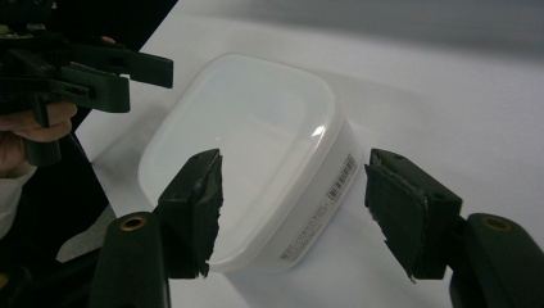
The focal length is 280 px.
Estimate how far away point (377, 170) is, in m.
0.088
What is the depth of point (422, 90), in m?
0.180
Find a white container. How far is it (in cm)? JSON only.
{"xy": [257, 109], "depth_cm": 15.5}
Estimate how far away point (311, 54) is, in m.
0.247
